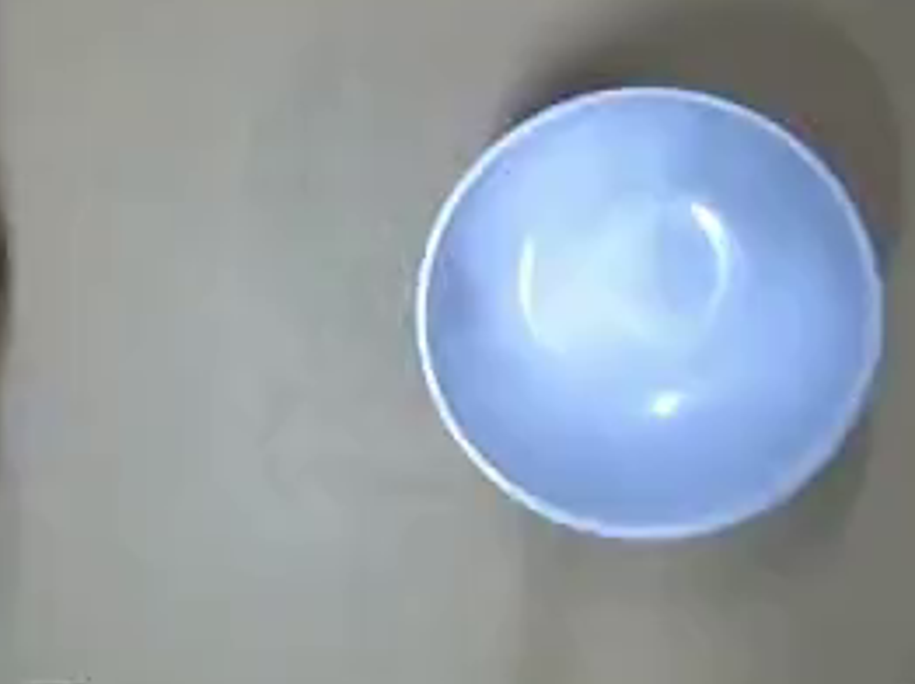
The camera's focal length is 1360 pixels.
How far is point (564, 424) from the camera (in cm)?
43.3
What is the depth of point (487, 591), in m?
0.467
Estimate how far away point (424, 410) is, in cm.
45.5
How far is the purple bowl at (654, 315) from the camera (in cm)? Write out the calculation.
Physical span ~ 14.1 cm
Edges: (417, 314), (885, 314)
Span in the image = 885 - 417 = 468 px
Distance = focal length * physical span / span in the image = 1360 * 14.1 / 468 = 41.0 cm
